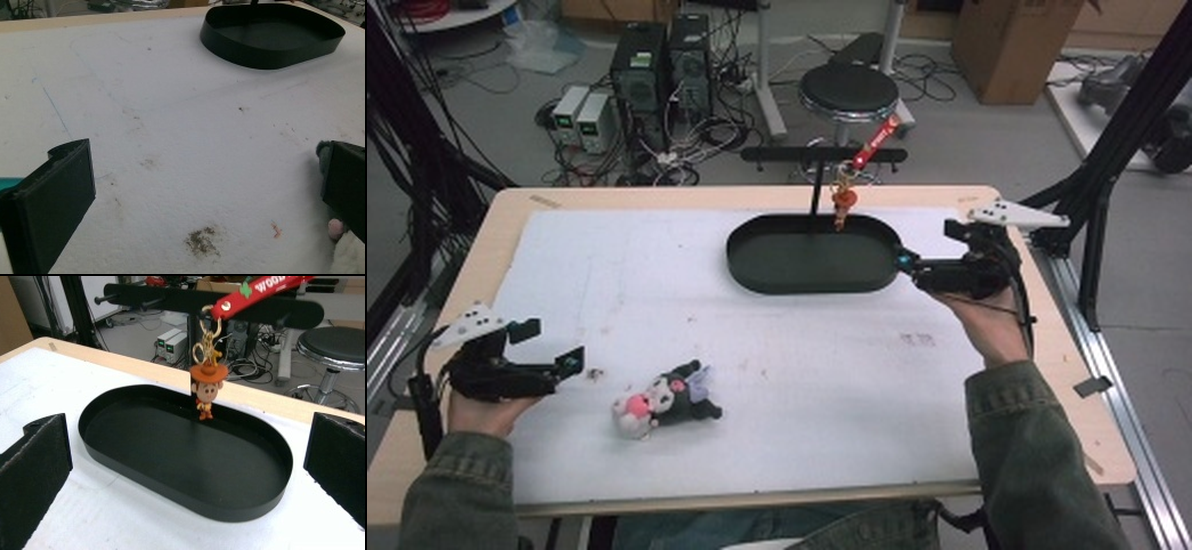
### What's the camera depth reading for the point at 93,328?
1.42 metres

### Tell me if the point at 316,535 is nearer to the camera than 0.6 metres.
yes

### The point at 357,300 is how far from the camera?
1.51 metres

### What's the distance from my viewpoint to the point at 170,467?
0.32 metres

### How far is the point at 65,326 from where the picture was taken?
1.96 metres

### Give me the range from the camera to the point at 267,318.
0.23 metres

